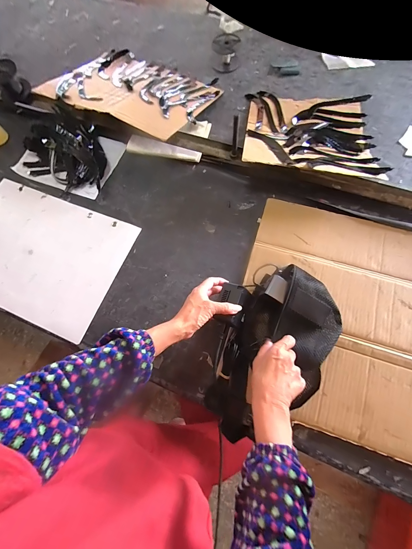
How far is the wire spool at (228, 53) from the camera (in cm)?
81.8
